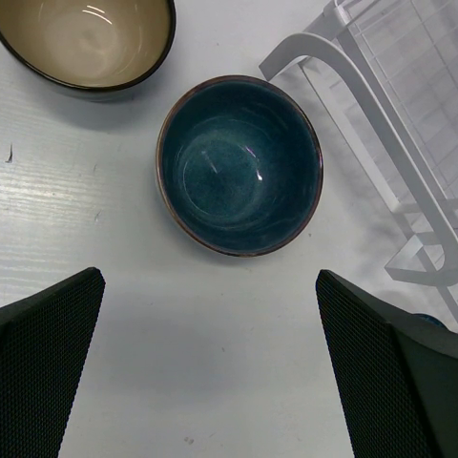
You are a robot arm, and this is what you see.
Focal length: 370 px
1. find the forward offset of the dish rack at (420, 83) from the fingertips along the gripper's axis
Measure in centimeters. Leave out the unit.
34.4
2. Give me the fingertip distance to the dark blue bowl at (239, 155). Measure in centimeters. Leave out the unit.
21.8
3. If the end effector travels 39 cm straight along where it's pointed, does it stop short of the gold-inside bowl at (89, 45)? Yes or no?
No
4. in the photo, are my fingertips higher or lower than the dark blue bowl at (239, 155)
Lower
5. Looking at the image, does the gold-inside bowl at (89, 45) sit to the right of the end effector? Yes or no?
No
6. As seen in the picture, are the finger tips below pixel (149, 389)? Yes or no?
No
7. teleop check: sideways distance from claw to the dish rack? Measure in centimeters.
24.0 to the right
